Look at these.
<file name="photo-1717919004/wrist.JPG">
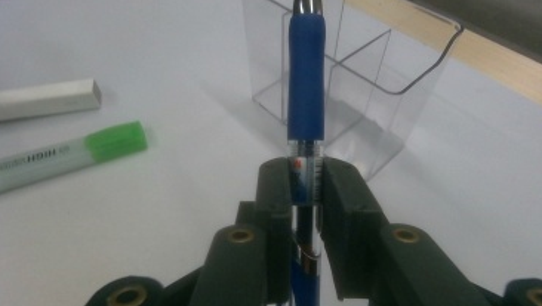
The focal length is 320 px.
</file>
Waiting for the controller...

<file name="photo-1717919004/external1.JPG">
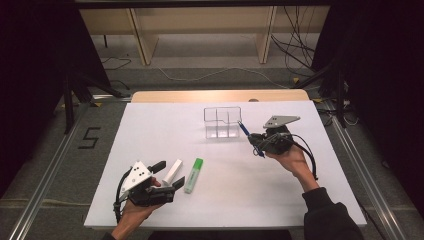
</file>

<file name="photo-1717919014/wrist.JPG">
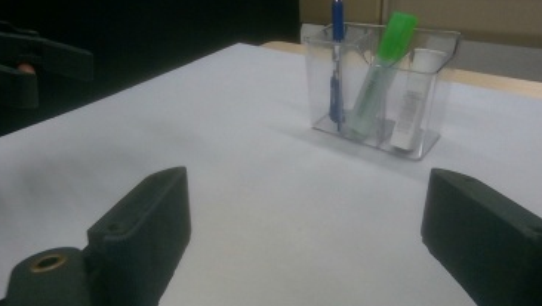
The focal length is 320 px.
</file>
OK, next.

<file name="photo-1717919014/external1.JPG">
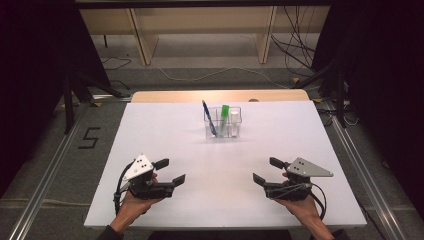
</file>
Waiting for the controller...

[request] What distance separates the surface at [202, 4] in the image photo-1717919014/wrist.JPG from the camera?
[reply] 115 cm
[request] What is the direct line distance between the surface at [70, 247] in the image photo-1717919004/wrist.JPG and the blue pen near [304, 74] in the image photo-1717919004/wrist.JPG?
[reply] 20 cm
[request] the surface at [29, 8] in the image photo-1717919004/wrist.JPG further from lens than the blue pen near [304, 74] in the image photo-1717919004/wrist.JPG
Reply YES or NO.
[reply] YES
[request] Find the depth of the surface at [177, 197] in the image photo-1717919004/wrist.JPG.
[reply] 23 cm
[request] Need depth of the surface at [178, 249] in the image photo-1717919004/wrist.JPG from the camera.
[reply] 21 cm
